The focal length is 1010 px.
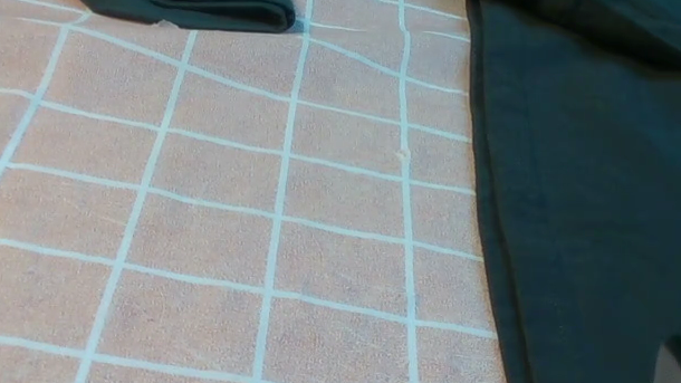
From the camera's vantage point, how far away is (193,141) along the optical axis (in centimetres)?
40.0

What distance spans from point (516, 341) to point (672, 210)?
0.387 feet

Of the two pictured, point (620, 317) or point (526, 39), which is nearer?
point (620, 317)

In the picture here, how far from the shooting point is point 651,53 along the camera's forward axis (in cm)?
50.9

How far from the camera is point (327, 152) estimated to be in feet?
1.345

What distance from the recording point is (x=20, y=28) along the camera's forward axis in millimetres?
440

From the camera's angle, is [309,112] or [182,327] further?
[309,112]

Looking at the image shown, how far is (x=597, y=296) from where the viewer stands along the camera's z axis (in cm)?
36.3

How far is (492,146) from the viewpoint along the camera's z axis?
42.7cm

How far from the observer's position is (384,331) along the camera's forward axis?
333 millimetres

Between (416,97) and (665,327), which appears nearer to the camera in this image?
(665,327)

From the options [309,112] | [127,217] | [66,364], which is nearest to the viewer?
[66,364]

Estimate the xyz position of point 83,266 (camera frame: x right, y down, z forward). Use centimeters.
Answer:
(-8.4, 2.4, 33.2)

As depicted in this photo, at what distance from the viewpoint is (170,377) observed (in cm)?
30.1

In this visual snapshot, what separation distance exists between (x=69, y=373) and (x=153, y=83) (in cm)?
16.3

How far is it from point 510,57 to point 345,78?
0.088m

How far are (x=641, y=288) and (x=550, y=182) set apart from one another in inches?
2.47

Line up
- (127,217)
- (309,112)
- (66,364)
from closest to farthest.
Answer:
(66,364) < (127,217) < (309,112)

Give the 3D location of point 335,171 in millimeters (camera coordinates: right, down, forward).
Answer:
(-2, -8, 401)

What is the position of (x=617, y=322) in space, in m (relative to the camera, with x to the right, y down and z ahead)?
(0.097, 0.046, 0.354)

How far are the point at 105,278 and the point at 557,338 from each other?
0.151m

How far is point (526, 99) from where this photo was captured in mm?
464

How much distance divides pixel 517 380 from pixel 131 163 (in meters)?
0.163
